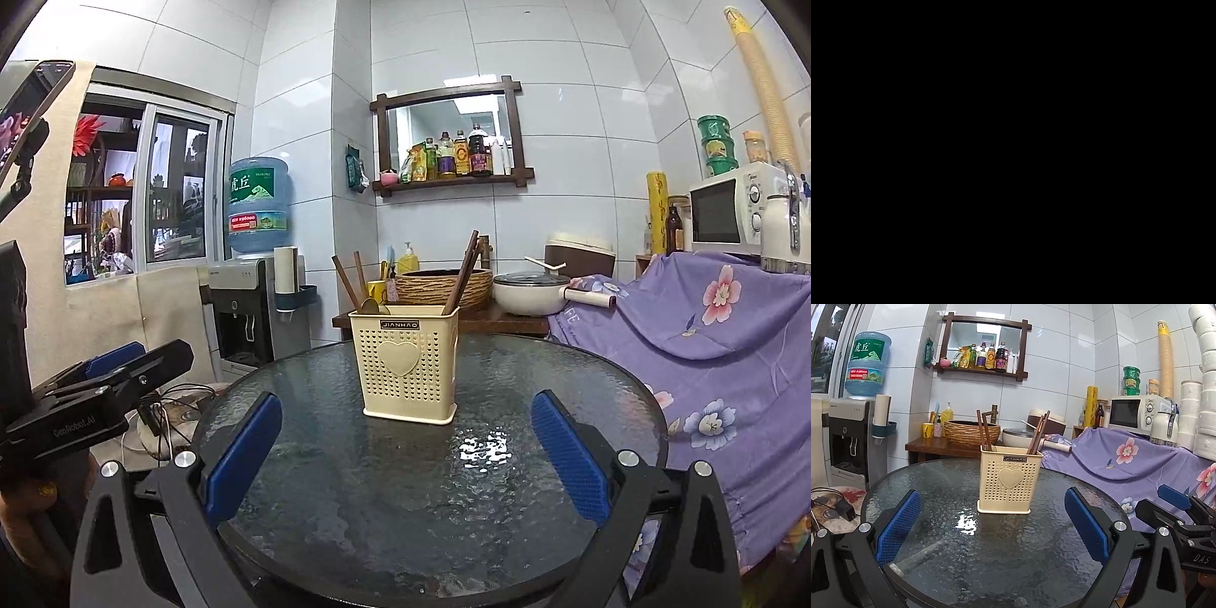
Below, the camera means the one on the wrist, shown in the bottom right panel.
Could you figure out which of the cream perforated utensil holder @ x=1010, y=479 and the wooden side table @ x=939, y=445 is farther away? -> The wooden side table is the farther one.
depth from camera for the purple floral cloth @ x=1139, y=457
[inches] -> That's 28 in.
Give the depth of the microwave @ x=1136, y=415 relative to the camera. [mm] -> Its depth is about 857 mm.
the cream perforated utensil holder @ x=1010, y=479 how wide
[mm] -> Around 131 mm across.
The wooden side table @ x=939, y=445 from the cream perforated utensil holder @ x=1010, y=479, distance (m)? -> My estimate is 0.78 m.
